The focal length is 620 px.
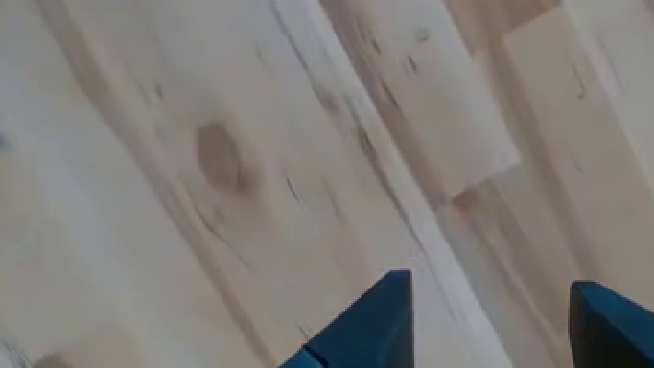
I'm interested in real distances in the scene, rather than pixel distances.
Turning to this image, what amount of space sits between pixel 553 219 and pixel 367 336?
197mm

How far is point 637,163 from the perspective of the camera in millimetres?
246

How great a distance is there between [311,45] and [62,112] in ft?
0.34

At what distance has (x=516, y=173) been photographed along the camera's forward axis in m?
0.25

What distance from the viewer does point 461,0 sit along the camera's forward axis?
9.80 inches

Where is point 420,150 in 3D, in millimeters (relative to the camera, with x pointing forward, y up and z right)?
(257, 14, 40)

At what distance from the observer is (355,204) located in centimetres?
26.2

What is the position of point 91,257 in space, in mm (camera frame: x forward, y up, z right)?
(277, -30, -94)

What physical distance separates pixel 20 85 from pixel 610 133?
240mm

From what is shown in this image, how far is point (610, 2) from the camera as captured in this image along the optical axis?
241mm

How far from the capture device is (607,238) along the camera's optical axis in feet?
0.82

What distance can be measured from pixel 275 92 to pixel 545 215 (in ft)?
0.41

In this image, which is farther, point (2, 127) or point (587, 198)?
point (2, 127)

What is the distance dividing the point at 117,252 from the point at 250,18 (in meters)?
0.11

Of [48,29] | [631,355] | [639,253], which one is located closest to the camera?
[631,355]

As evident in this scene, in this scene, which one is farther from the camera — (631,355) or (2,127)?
(2,127)

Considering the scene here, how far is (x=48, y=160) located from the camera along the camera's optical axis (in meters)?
0.28

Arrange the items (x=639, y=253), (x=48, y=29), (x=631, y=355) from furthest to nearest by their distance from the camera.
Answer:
(x=48, y=29)
(x=639, y=253)
(x=631, y=355)

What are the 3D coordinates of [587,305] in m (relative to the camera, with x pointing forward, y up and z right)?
(0.088, -0.018, 0.039)

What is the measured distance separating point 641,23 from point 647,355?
213 millimetres

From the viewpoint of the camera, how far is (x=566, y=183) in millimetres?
251

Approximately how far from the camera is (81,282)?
0.28m
